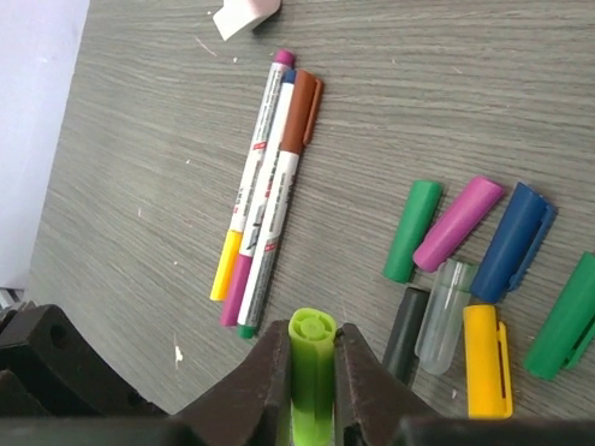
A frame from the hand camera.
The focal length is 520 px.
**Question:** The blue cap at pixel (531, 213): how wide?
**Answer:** roughly 0.015 metres

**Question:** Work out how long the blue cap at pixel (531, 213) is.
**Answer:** roughly 0.039 metres

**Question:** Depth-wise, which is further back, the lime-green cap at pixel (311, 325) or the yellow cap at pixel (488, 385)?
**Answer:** the yellow cap

